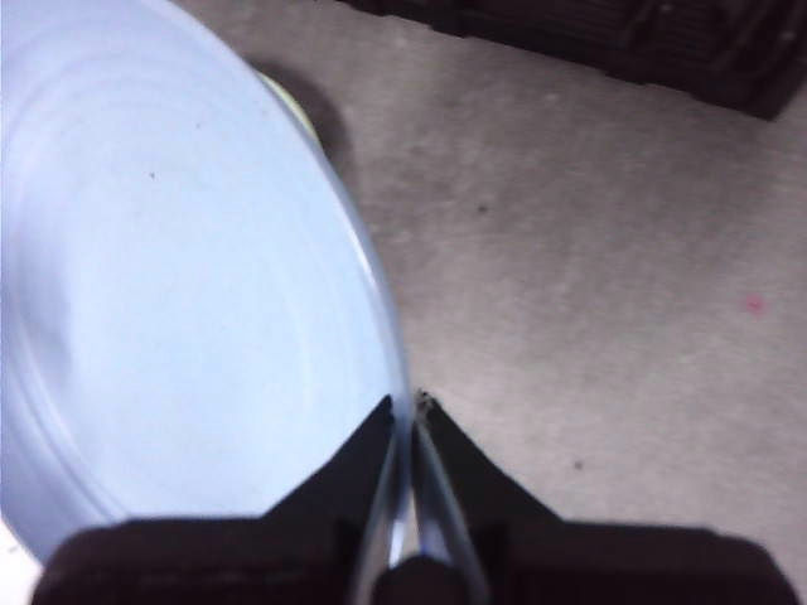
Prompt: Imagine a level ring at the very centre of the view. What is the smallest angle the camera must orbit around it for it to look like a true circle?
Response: 21°.

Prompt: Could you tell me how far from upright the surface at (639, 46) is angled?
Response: 84°.

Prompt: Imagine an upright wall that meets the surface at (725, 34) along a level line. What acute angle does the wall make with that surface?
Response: 45°.

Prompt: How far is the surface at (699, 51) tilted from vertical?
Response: 54°.

